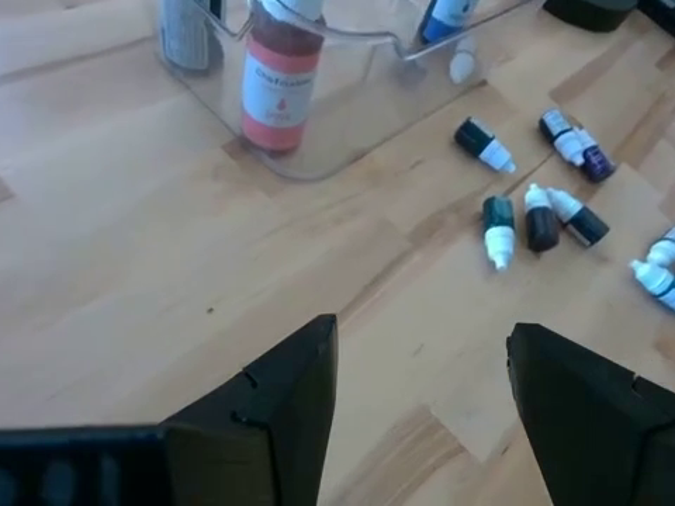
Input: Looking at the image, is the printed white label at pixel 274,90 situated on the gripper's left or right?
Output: I'm going with left.
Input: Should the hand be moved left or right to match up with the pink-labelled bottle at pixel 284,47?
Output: From what I can see, left.
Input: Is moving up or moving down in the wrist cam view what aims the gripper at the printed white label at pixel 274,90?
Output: Direction: up.
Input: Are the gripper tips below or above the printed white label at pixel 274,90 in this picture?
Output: In the picture, the gripper tips are below the printed white label at pixel 274,90.
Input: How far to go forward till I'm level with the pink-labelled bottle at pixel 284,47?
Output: About 5.2 inches, forward only.
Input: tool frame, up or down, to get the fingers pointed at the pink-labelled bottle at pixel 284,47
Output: Go up.
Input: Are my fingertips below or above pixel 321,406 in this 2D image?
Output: In the 2D image, the fingertips are above pixel 321,406.
